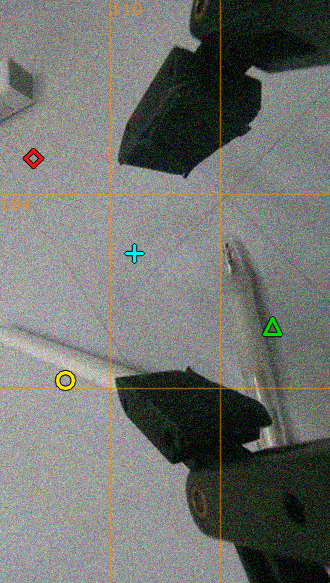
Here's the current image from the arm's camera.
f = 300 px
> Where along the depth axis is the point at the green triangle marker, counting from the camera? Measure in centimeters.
11.9 centimeters.
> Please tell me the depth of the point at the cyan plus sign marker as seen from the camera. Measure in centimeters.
15.5 centimeters.
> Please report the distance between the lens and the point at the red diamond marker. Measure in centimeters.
19.8 centimeters.
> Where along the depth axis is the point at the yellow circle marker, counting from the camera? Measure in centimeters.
18.1 centimeters.
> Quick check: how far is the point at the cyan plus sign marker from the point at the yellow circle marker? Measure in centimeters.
9.0 centimeters.
